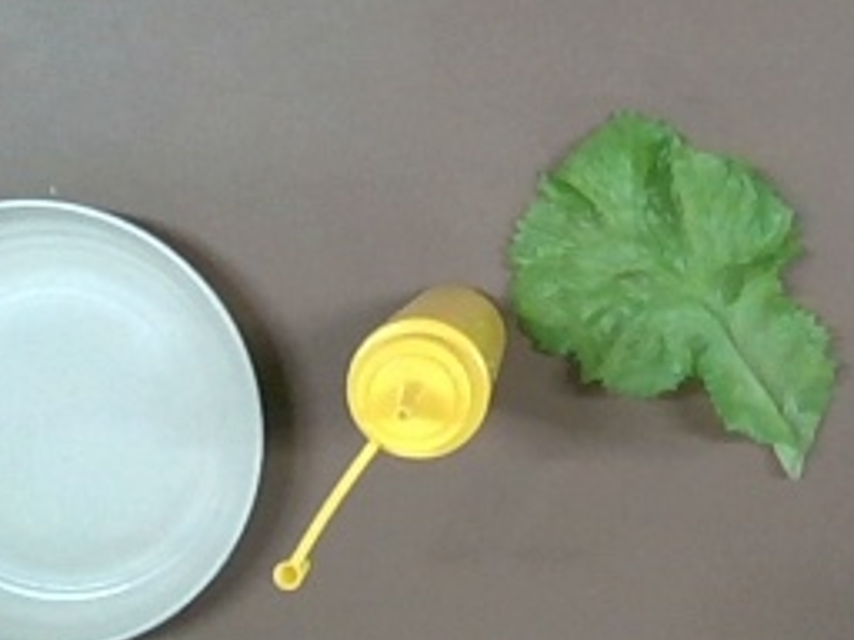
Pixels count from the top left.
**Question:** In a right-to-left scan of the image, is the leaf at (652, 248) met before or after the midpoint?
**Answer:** before

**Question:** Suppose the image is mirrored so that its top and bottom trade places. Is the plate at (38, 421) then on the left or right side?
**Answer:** left

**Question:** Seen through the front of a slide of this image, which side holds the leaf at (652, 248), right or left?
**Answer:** right

